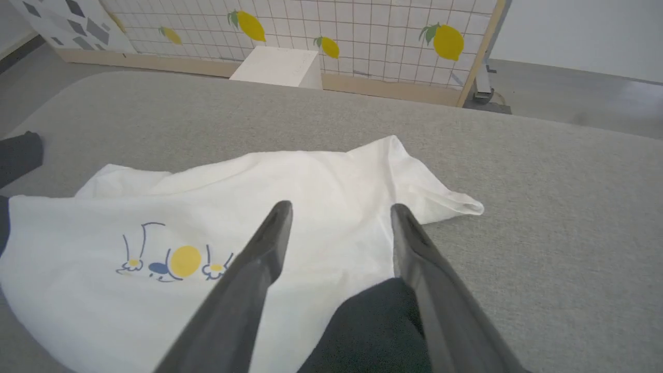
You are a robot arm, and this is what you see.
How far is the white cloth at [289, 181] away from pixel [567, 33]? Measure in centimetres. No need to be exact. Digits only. 99
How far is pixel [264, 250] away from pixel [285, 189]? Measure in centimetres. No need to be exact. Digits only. 14
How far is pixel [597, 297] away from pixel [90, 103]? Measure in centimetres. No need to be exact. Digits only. 62
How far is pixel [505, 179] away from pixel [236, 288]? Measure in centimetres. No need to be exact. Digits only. 26
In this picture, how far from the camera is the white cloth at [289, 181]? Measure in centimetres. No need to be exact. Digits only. 22
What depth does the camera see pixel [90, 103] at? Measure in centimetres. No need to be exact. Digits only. 37
